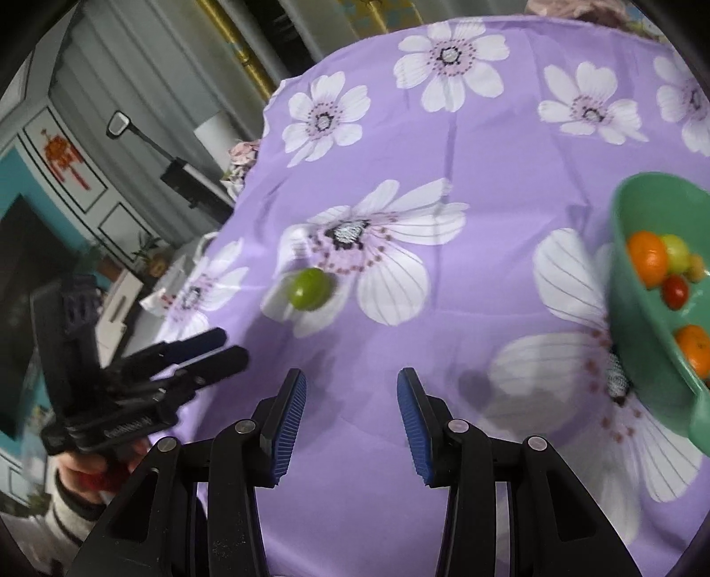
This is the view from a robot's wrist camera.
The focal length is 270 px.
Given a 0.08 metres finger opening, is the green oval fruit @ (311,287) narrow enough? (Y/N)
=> Y
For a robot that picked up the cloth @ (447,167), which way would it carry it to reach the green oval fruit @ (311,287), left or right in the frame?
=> Left
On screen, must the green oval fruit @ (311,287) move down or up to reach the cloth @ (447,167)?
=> Up
